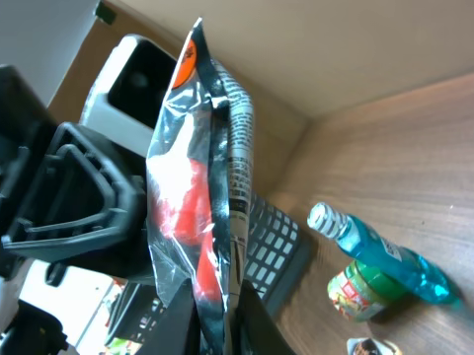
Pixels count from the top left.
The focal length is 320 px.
After mirroring the image top-to-bottom, is the green-lidded jar on the right or left side?
Right.
After a quarter turn clockwise of the image, which of the blue liquid bottle at (342, 227) or the green-lidded jar lies closer to the left edge?
The green-lidded jar.
If the image is split into two equal columns numbered 0 and 1 from the right, which holds the green-lidded jar, column 1 or column 0?
Column 0.
Would the blue liquid bottle at (342, 227) be in the half of this photo touching the neighbouring image if the neighbour went on the right?
Yes.
Which is nearer to bumping into the bottom border of the picture: the blue liquid bottle at (342, 227) or the green-lidded jar?
The green-lidded jar.
